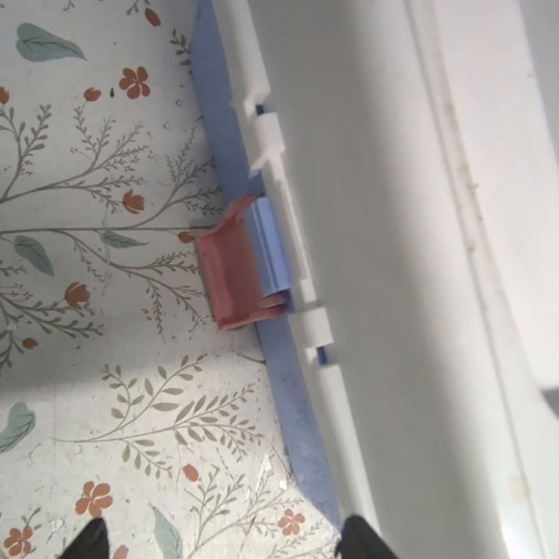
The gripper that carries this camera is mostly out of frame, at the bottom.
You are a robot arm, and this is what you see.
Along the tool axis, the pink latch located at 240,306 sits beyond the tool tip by 9.3 cm.
